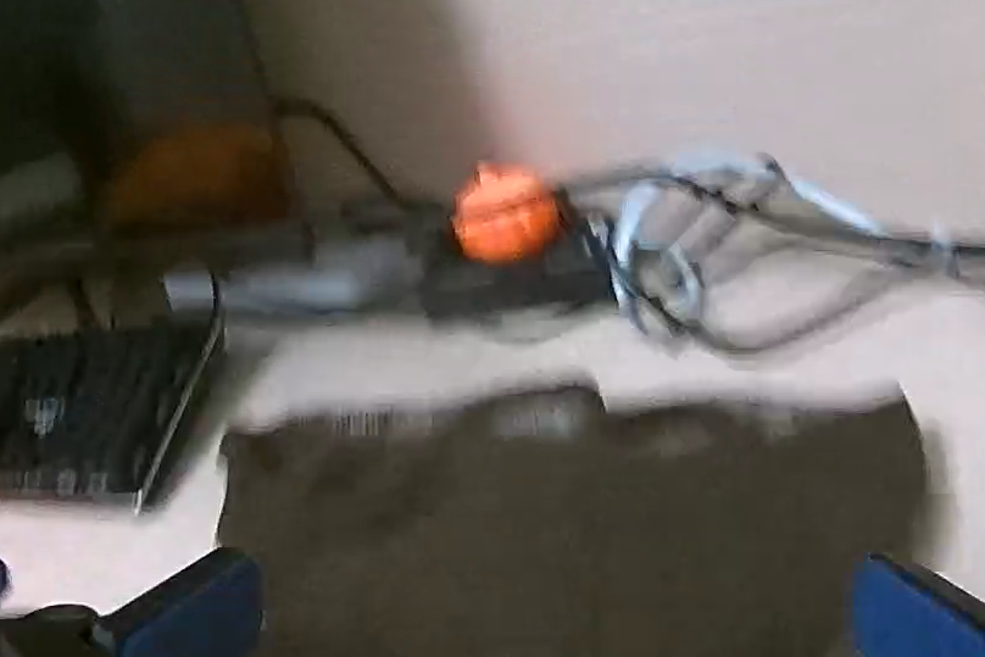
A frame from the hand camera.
1. Is the orange plug narrow enough to fit in a gripper that opens to 40 millimetres?
No
2. Compared with the orange plug, is the black computer keyboard near column 70, row 412 further right or left in the photo?
left
3. To get to the black computer keyboard near column 70, row 412, what vertical direction in the photo does the orange plug need to move in?
down
